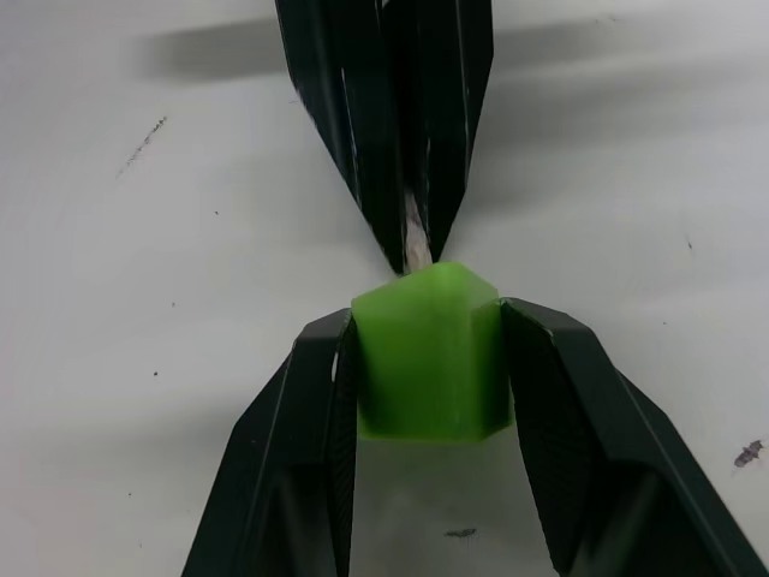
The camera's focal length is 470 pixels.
The real-world width of the lime green block located at (436, 385) is close to 26 mm.
